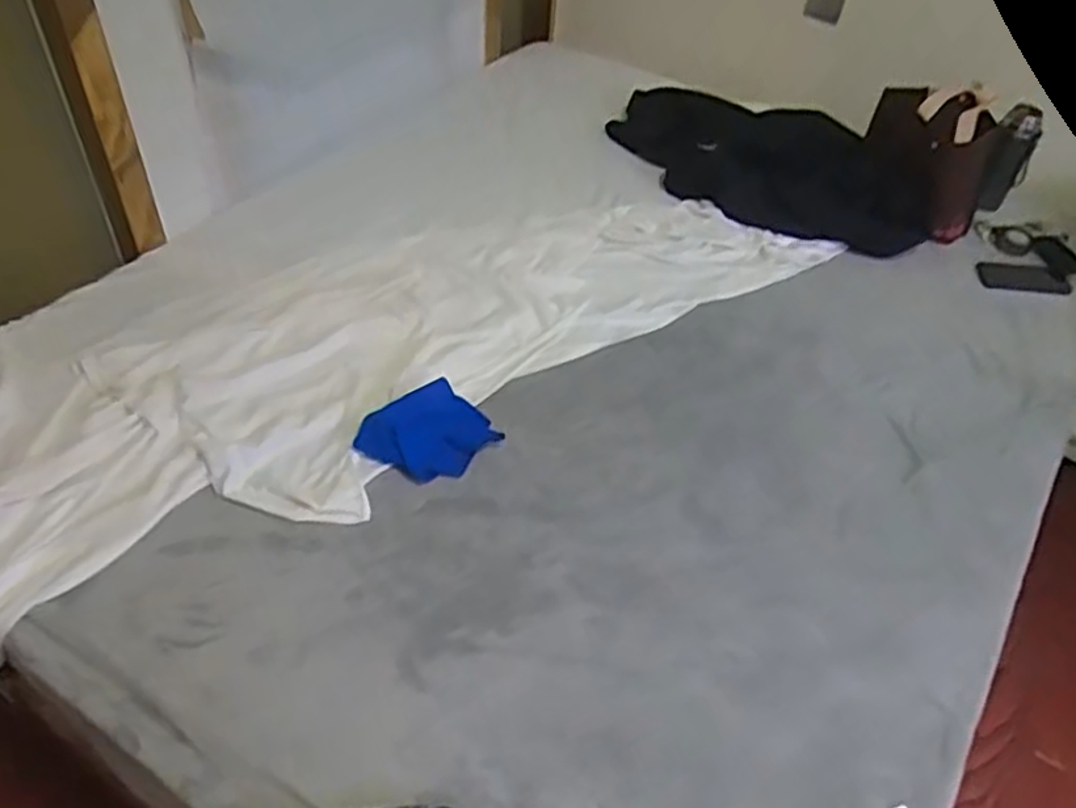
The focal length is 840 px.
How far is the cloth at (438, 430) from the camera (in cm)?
125.7
